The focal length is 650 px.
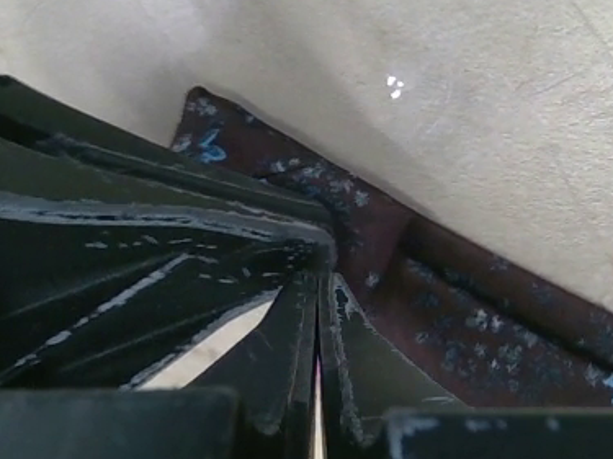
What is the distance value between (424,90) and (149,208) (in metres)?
0.080

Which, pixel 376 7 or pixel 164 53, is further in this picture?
pixel 164 53

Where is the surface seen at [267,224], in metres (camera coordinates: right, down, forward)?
(-0.008, -0.001, 0.138)

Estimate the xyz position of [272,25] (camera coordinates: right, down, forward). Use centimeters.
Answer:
(-0.9, -5.6, 17.4)

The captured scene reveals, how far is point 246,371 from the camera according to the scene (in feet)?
0.295

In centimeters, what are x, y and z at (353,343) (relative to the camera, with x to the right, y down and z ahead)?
(0.7, 1.8, 10.1)

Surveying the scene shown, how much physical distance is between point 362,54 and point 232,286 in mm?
69

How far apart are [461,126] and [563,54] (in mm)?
29

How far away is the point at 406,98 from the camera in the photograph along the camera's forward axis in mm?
165

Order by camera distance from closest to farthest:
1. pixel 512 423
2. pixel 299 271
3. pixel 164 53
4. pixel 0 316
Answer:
pixel 512 423 < pixel 0 316 < pixel 299 271 < pixel 164 53

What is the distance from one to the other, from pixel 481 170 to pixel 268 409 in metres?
0.106

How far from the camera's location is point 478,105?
15.8cm

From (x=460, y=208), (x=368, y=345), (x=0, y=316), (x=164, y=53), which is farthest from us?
(x=164, y=53)

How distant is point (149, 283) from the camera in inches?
5.26

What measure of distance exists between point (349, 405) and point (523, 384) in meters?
0.101

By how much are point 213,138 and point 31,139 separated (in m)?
0.057

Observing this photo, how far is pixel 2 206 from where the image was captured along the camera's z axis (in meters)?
0.099

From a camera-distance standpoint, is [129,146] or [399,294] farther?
[399,294]

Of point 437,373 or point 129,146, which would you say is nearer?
point 129,146

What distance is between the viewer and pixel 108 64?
0.201 meters

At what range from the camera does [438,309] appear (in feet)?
0.553

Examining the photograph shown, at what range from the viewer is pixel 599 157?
150mm

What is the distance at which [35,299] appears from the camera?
0.126 meters
